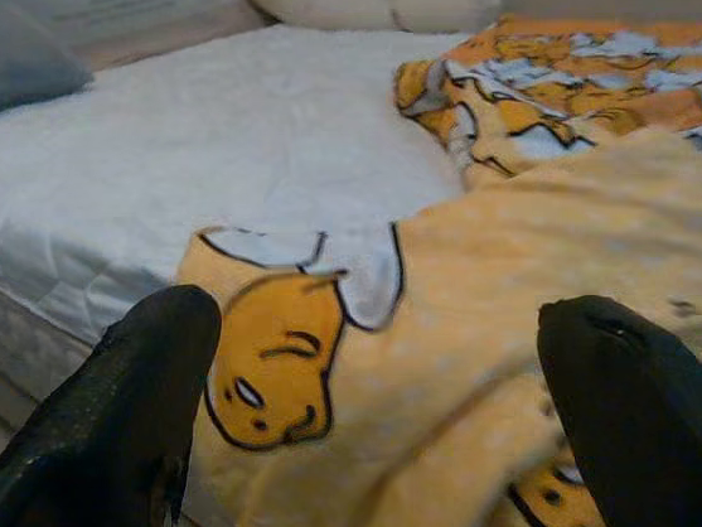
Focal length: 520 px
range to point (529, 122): 536 millimeters
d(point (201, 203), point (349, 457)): 365 millimeters
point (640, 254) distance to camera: 357 millimeters
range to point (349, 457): 298 millimeters
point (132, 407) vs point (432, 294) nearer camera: Point (132, 407)
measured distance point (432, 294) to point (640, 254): 148 millimeters
